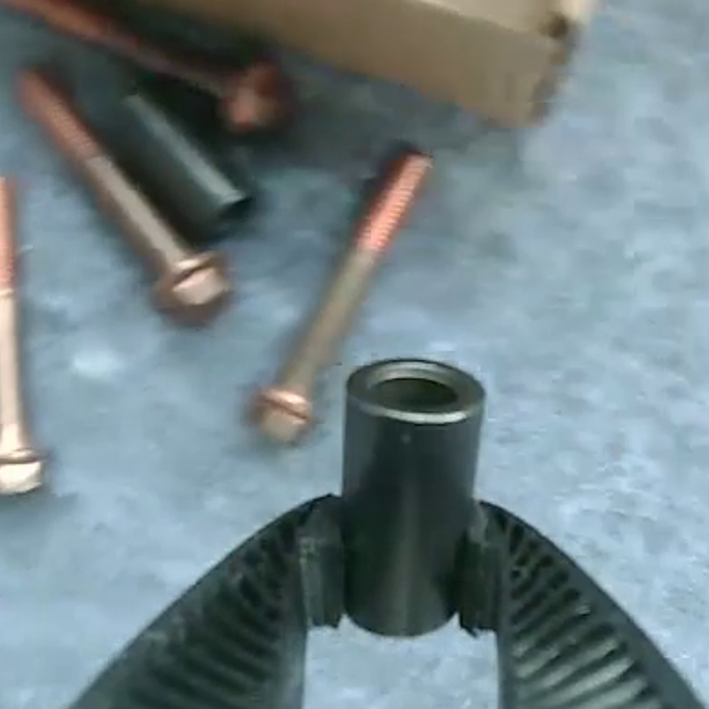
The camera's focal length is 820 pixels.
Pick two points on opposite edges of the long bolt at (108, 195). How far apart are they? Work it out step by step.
True size ≈ 7.2 cm
Endpoints: (22, 105), (219, 311)
Apparent size = √((219 − 22)² + (311 − 105)²) = 285 px
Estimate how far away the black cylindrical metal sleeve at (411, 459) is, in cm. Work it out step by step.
True size ≈ 3.8 cm
Endpoints: (399, 634), (418, 360)
Apparent size = √((418 − 399)² + (634 − 360)²) = 275 px
Depth = focal length × true size ÷ apparent size = 820 × 3.8 ÷ 275 = 11.3 cm
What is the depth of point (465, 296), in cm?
20.1
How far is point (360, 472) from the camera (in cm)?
11.0
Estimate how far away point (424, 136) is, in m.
0.20
